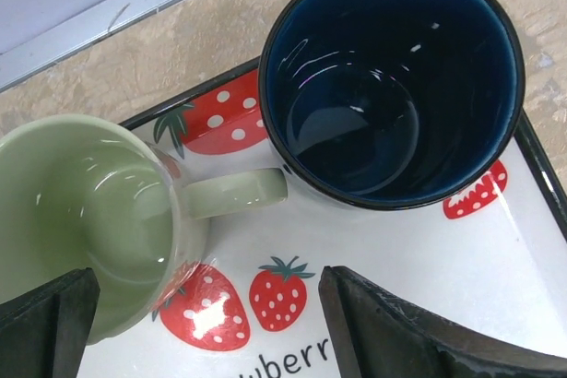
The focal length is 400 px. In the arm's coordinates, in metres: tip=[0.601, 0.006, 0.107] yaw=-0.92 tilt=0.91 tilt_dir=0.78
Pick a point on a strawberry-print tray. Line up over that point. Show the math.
Strawberry-print tray: at (223, 362)
Going straight down, the gripper lands at: (237, 263)
Error right in the image ≈ -0.007 m
Error up in the image ≈ -0.057 m
Image right, in the arm's axes = (cos(yaw), sin(yaw)) = (cos(-0.92), sin(-0.92)) = (0.606, -0.796)
Image up, in the arm's axes = (-sin(yaw), cos(yaw)) = (0.796, 0.606)
Move = error right × image right + error up × image up = -0.007 × (0.606, -0.796) + (-0.057) × (0.796, 0.606) = (-0.050, -0.029) m
Goal = tip + move = (0.601, 0.006) + (-0.050, -0.029) = (0.551, -0.023) m
Length of the move = √((-0.050)² + (-0.029)²) = 0.058 m
Already lined up (within 0.02 m)? 0.058 ≥ 0.02, so no
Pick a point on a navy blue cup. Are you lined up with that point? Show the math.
Navy blue cup: at (392, 76)
Going straight down, the gripper lands at: (237, 263)
Error right in the image ≈ 0.082 m
Error up in the image ≈ 0.098 m
Image right, in the arm's axes = (cos(yaw), sin(yaw)) = (cos(-0.92), sin(-0.92)) = (0.606, -0.796)
Image up, in the arm's axes = (-sin(yaw), cos(yaw)) = (0.796, 0.606)
Move = error right × image right + error up × image up = 0.082 × (0.606, -0.796) + 0.098 × (0.796, 0.606) = (0.128, -0.006) m
Goal = tip + move = (0.601, 0.006) + (0.128, -0.006) = (0.729, 0.000) m
Length of the move = √(0.128² + (-0.006)²) = 0.128 m
Lined up (within 0.02 m)? 0.128 ≥ 0.02, so no
